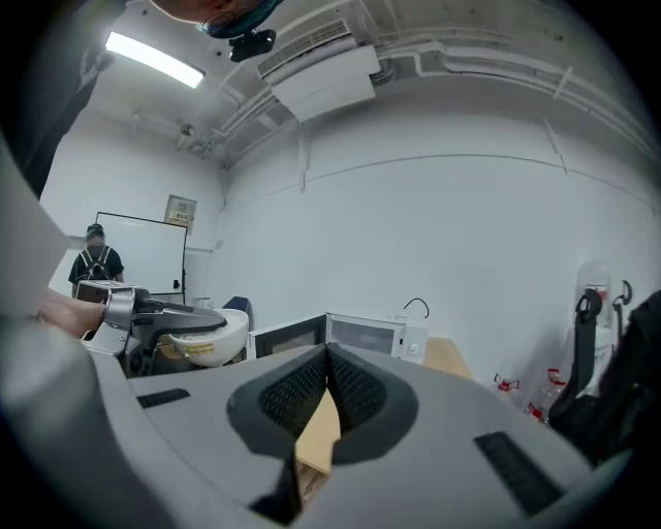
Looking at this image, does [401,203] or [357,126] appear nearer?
[401,203]

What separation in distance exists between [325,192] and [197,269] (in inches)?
80.84

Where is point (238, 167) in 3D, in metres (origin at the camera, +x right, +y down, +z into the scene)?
(-1.492, -1.579, 2.044)

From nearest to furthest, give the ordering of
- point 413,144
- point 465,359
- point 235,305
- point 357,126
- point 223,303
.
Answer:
point 465,359 → point 413,144 → point 357,126 → point 235,305 → point 223,303

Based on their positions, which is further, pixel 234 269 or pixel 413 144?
pixel 234 269

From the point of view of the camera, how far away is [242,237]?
1.80 m

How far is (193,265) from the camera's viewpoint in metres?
1.79

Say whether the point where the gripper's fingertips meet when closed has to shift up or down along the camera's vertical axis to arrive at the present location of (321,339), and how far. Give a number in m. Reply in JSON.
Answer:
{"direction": "down", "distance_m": 0.255}

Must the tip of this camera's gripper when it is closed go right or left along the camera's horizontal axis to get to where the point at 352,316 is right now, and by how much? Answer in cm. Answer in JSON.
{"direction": "right", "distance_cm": 9.3}

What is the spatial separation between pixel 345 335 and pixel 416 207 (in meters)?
0.96

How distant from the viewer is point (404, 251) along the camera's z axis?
100.7cm

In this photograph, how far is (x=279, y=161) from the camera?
1.62m

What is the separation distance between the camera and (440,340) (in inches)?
32.92

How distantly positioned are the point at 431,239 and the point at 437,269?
0.667 ft

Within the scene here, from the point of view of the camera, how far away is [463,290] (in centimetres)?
82.3

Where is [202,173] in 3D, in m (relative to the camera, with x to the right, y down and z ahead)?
(-1.941, -1.412, 1.758)

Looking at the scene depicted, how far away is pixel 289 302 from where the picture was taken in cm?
140.0

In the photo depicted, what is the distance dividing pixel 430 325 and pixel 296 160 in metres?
1.95

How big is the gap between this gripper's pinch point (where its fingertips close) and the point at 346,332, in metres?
0.57

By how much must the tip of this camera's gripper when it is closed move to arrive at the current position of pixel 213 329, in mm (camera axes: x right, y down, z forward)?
(-117, 13, 28)

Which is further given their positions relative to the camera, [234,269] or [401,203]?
[234,269]

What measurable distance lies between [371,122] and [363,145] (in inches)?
11.82

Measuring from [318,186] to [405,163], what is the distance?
76.7 centimetres

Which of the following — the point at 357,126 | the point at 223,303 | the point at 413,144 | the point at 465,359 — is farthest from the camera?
the point at 223,303

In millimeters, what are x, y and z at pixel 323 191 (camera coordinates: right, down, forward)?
(-65, -667, 1315)

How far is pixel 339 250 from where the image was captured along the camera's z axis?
1.21 meters

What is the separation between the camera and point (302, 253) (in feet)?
4.49
